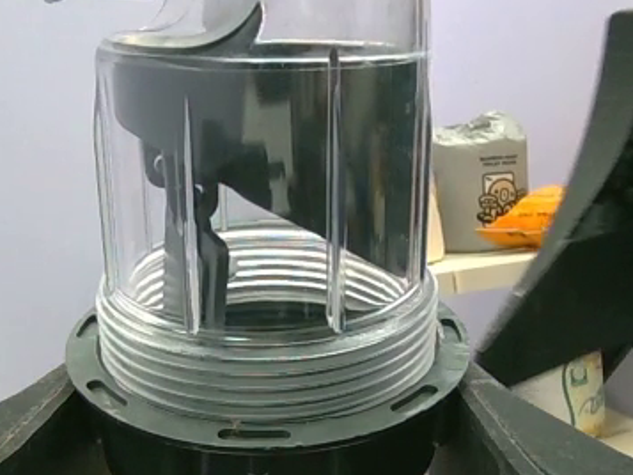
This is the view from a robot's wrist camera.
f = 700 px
**Question:** Estimate the true distance between the surface at x=609, y=116 and the surface at x=266, y=110.
**Answer:** 0.157 metres or so.

**Question:** How far is the surface at x=266, y=110 from where the picture was taken?
**Answer:** It's roughly 0.088 metres from the lens.

**Question:** What's the camera's distance to the surface at x=323, y=117?
**Answer:** About 0.090 metres.

**Question:** How far is the surface at x=250, y=442 to the surface at x=323, y=117?
**Answer:** approx 0.043 metres

**Question:** Which is farther away in this picture, the surface at x=328, y=114 or the surface at x=609, y=116?
**Answer:** Probably the surface at x=609, y=116.

**Question:** Between the surface at x=328, y=114 and the surface at x=220, y=323, what's the distance?
**Answer:** My estimate is 0.031 metres.

**Question:** Could you estimate how far the surface at x=250, y=442 is from the camera?
**Answer:** Looks like 0.090 metres.

